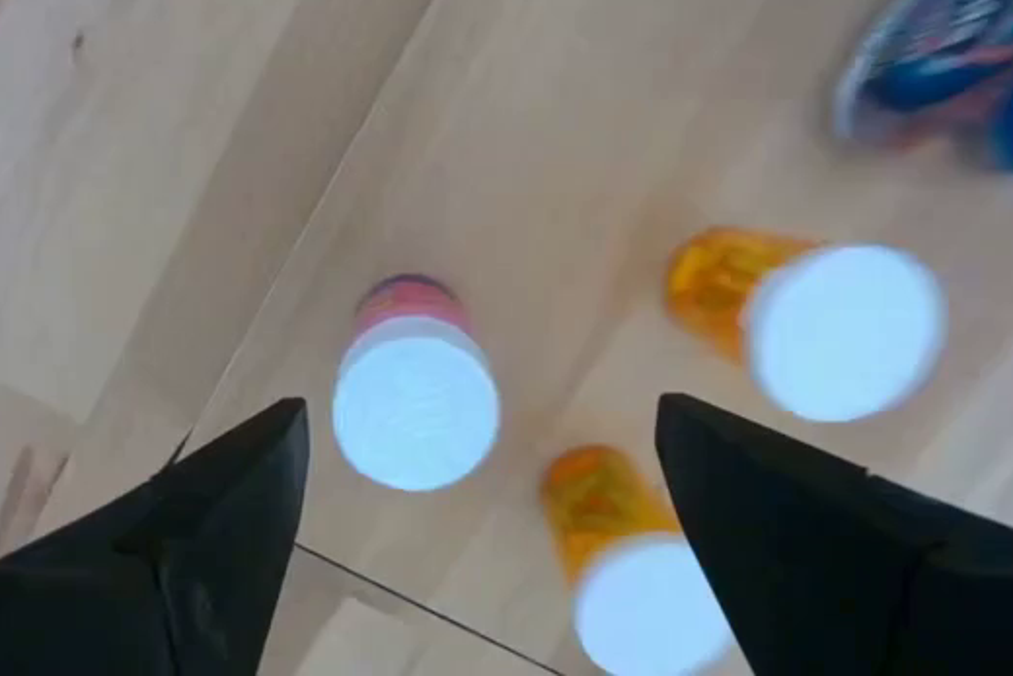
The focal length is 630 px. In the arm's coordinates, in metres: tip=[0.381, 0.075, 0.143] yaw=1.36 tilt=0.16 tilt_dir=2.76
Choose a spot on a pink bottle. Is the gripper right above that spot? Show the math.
Pink bottle: pixel (417, 404)
Spot straight below the gripper: (457, 370)
Error right in the picture ≈ -0.010 m
Error up in the picture ≈ -0.008 m
Picture right, in the arm's axes = (cos(yaw), sin(yaw)) = (cos(1.36), sin(1.36)) = (0.209, 0.978)
Picture up, in the arm's axes = (-sin(yaw), cos(yaw)) = (-0.978, 0.209)
Move = error right × picture right + error up × picture up = -0.010 × (0.209, 0.978) + (-0.008) × (-0.978, 0.209) = (0.006, -0.011) m
Goal = tip + move = (0.381, 0.075) + (0.006, -0.011) = (0.387, 0.064) m
Length of the move = √(0.006² + (-0.011)²) = 0.013 m
Lined up (within 0.02 m)? 0.013 < 0.02, so yes
